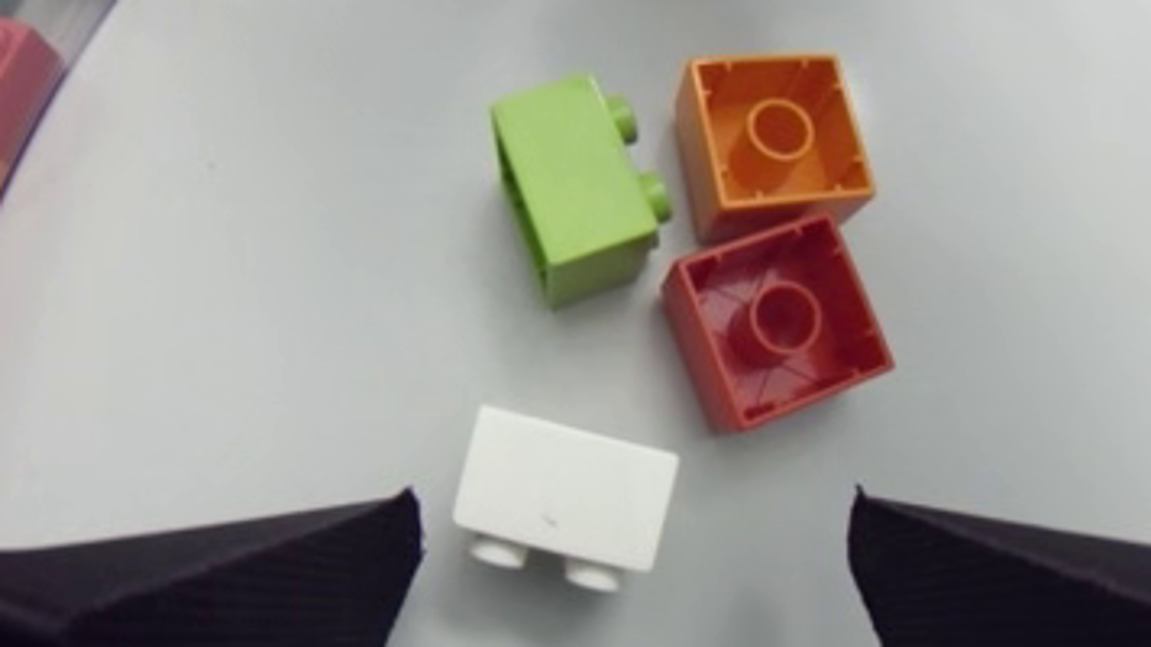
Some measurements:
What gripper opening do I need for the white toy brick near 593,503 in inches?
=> around 0.7 inches
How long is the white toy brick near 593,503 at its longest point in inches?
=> around 1.2 inches
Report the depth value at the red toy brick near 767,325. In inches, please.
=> around 5.4 inches
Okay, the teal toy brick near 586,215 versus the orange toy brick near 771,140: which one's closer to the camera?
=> the teal toy brick
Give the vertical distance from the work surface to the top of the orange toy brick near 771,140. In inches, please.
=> around 1.0 inches
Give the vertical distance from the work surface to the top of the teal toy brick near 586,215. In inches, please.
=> around 1.2 inches
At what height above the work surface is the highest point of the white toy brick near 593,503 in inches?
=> around 1.2 inches
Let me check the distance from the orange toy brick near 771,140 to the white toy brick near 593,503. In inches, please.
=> around 3.1 inches
